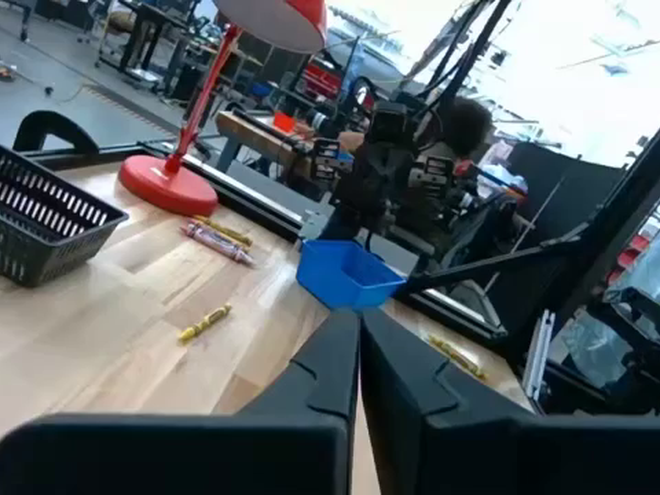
As for the point at 197,212 and the point at 498,54, the farther away is the point at 498,54.
As for the point at 128,334 and the point at 609,125, the farther away is the point at 609,125.
As for the point at 591,187 and the point at 266,315, the farther away is the point at 591,187.
In this image, the depth of the point at 39,153 is roughly 53.3 centimeters.
